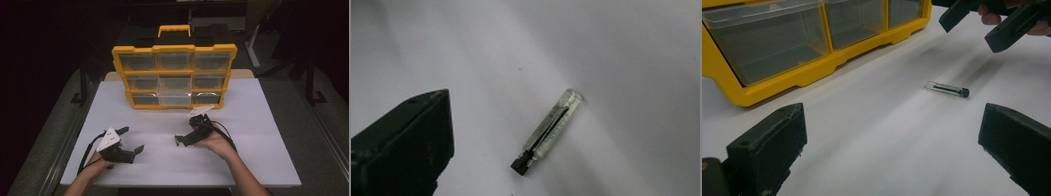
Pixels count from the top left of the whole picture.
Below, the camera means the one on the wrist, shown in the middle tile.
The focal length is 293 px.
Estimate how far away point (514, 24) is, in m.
0.207
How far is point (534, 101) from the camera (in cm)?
17.4
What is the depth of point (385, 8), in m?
0.237
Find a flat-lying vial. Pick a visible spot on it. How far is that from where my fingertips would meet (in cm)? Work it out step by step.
Where the fingertips would meet: at (587, 94), depth ≈ 11.2 cm
Flat-lying vial: at (549, 131), depth ≈ 15.7 cm
Forward = object depth - fingertip depth = 15.7 - 11.2 = 4.5 cm
Right of the fingertips ≈ -1.7 cm
Down from the fingertips ≈ 2.2 cm
Distance = √(forward² + right² + down²) = √(4.5² + (-1.7)² + 2.2²) = 5.3 cm
